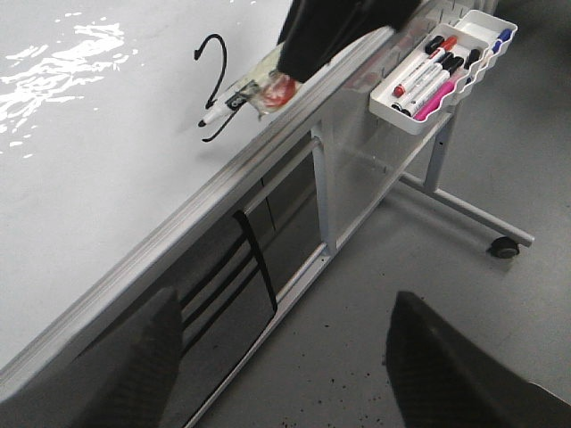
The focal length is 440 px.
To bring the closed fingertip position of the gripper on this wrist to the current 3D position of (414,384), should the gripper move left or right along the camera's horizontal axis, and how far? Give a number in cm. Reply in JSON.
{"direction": "right", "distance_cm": 2.8}

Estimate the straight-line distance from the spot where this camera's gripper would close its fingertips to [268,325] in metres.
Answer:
0.617

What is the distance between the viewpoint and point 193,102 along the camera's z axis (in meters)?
0.347

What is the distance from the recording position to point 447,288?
114.8 centimetres

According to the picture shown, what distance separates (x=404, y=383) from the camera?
10.1 centimetres

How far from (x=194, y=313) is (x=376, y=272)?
2.582 ft

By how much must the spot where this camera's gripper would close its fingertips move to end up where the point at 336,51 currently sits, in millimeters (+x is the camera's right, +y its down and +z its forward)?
(30, -118, 141)

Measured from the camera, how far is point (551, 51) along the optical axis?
1.621m

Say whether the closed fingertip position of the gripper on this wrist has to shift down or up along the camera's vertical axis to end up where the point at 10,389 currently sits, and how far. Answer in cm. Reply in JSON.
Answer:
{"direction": "down", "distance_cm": 9.3}

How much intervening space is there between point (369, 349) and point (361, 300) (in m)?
0.123

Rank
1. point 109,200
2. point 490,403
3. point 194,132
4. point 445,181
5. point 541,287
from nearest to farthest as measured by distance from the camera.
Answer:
point 490,403 → point 109,200 → point 194,132 → point 541,287 → point 445,181

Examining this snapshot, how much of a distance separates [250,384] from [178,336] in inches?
40.53

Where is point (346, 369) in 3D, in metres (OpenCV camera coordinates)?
(0.144, 0.412, 1.051)

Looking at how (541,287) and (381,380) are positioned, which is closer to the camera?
(381,380)

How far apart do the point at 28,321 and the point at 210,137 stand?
18.1 centimetres

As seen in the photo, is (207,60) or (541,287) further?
(541,287)

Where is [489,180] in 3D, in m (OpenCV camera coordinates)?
(0.609, -0.047, 1.328)

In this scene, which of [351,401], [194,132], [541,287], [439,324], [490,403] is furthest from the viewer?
[541,287]

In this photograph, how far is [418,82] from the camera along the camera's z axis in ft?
2.020

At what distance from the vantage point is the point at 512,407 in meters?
0.067

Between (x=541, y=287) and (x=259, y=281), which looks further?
(x=541, y=287)

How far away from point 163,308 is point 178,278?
0.356 metres

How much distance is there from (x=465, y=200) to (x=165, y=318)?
4.339 ft

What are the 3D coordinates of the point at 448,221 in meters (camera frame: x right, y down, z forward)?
(0.462, 0.072, 1.258)

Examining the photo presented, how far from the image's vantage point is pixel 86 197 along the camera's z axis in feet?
1.007

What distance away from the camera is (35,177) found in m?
0.288

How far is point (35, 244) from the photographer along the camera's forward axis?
0.956ft
